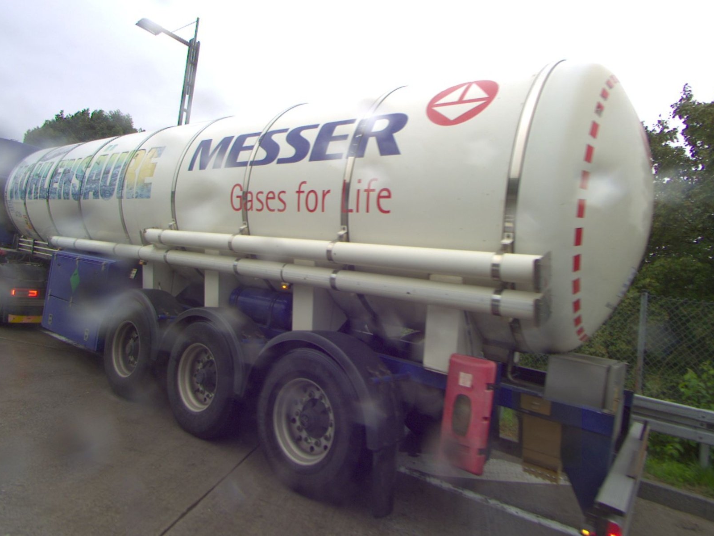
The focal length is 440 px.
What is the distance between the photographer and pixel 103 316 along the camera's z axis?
207 inches

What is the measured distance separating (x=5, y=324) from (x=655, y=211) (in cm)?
870

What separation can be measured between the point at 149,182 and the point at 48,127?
107 feet

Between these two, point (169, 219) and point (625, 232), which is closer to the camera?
point (625, 232)

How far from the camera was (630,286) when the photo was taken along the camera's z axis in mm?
3067

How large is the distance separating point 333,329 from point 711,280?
8954mm

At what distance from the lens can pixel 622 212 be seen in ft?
8.68

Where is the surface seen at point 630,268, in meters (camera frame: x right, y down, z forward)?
(1.75, 0.00, 2.88)

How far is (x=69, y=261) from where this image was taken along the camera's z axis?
587 cm

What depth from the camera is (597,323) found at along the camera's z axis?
2.99 meters

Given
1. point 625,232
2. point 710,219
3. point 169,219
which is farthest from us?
point 710,219

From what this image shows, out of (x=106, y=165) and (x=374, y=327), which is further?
(x=106, y=165)

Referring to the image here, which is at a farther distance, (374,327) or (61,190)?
(61,190)

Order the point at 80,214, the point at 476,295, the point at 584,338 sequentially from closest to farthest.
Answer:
the point at 476,295, the point at 584,338, the point at 80,214

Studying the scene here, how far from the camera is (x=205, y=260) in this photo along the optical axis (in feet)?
14.1

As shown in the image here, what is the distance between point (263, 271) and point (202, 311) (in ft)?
9.84

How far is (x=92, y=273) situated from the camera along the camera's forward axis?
215 inches

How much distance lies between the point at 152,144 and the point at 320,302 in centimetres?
325

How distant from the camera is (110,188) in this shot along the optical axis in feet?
18.4

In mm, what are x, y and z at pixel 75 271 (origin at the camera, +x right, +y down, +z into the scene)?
(-3740, 43, 5735)

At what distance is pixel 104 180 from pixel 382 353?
166 inches

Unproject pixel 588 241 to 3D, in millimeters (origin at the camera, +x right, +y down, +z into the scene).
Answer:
(1353, -146, 2627)

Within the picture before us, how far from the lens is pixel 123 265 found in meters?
5.26
